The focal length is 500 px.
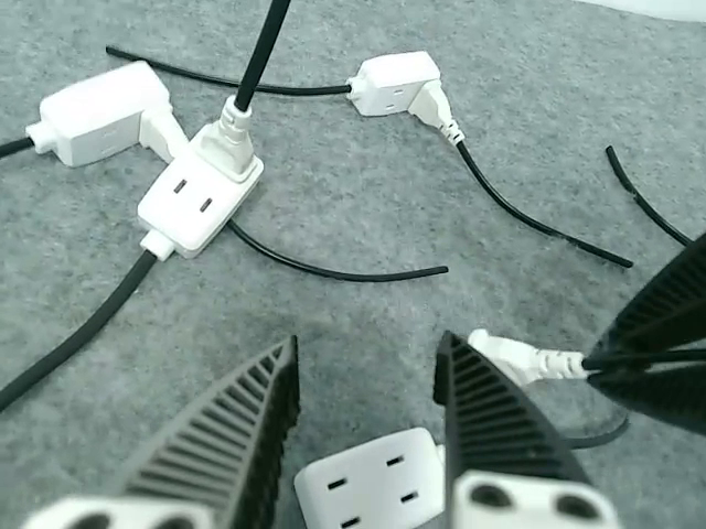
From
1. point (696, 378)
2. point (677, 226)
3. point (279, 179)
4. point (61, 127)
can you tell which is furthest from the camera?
point (677, 226)

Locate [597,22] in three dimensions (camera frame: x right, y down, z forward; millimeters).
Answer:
(189, -187, 382)

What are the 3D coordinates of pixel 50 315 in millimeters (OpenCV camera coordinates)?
(-111, 18, 184)

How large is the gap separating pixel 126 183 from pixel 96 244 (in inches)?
1.22

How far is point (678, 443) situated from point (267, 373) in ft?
0.747

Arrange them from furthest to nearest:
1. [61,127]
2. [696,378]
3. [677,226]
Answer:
[677,226]
[61,127]
[696,378]

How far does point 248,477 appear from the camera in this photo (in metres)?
0.086

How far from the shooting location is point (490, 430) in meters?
0.104

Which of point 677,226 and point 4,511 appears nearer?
point 4,511

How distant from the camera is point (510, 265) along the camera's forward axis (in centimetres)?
25.8

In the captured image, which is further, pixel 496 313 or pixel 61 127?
pixel 496 313

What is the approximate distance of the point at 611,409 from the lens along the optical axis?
0.239 metres

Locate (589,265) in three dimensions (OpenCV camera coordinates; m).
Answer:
(0.131, -0.001, 0.273)

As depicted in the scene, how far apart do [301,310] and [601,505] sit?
5.84 inches

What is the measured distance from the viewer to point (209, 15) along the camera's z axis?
276 millimetres

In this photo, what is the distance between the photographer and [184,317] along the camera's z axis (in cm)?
20.0

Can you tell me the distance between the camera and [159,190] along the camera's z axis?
8.08 inches

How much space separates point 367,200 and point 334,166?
2.4 cm

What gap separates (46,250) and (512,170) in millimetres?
235

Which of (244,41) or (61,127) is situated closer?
(61,127)

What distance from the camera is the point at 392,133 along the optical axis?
0.274m

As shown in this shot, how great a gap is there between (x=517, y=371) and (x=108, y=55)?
0.243m

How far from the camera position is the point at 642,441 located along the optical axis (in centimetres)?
23.7
